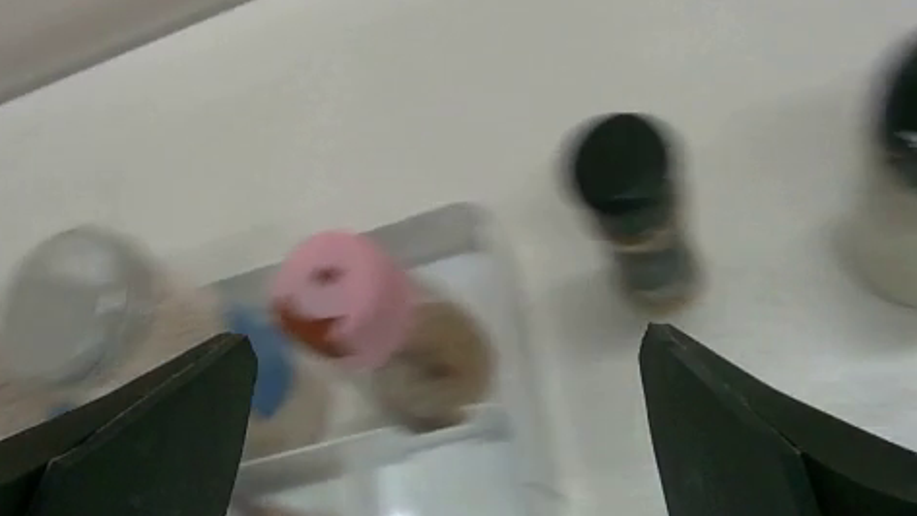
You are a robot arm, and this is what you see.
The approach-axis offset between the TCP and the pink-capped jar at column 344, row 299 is 0.082 m.
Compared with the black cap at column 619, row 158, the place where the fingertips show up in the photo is lower.
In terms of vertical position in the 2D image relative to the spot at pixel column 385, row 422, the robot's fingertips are further up.
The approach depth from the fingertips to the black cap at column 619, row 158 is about 0.113 m.
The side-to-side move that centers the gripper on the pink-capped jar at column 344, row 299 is 0.040 m left.
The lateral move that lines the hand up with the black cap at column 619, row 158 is 0.057 m right.
